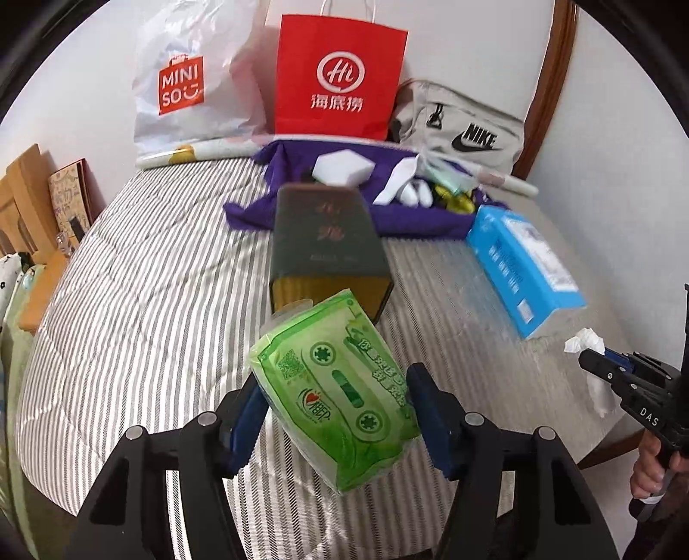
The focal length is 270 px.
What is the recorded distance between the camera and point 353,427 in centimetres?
9.1

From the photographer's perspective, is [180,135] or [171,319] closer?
[171,319]

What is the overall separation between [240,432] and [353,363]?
0.049 meters

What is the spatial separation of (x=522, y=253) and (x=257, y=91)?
49.1cm

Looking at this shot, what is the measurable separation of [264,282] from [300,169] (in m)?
0.221

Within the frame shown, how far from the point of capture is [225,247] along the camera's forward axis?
0.822 feet

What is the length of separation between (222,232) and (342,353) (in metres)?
0.230

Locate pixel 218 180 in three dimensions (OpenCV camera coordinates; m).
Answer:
(-0.180, -0.177, 0.334)

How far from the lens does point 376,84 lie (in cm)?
36.8

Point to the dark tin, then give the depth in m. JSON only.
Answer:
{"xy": [330, 241], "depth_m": 0.175}

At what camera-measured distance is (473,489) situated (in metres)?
0.045

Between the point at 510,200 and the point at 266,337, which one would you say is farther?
the point at 510,200

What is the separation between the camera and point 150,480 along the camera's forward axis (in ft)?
0.157

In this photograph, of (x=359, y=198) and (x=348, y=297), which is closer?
(x=348, y=297)

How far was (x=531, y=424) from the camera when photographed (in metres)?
0.172

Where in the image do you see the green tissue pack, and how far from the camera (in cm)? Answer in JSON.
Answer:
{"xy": [338, 388], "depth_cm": 9.4}

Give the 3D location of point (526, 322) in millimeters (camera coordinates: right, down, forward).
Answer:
(190, 24, 220)

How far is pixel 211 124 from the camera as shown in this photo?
33.1cm

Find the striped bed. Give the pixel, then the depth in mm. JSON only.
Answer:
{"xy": [142, 276], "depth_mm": 212}

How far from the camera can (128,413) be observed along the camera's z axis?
0.442 feet
